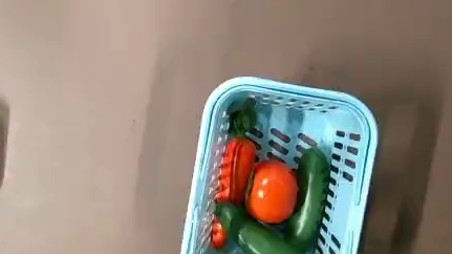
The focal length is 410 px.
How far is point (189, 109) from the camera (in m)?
0.599
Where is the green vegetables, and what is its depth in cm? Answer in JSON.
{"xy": [274, 250], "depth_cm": 53.2}
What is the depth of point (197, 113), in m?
0.600
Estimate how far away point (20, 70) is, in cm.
59.0
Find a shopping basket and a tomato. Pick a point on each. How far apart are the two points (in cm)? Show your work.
Shopping basket: at (348, 198), depth ≈ 49.1 cm
Tomato: at (272, 191), depth ≈ 53.4 cm
Offset across the image ≈ 9.2 cm
Depth offset = 53.4 - 49.1 = 4.3 cm
Distance = √(offset across the image² + depth offset²) = √(9.2² + 4.3²) = 10.2 cm
